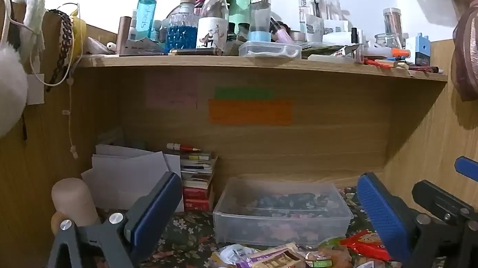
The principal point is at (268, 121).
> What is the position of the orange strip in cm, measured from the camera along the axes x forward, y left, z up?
(52.9, -0.6, 0.4)
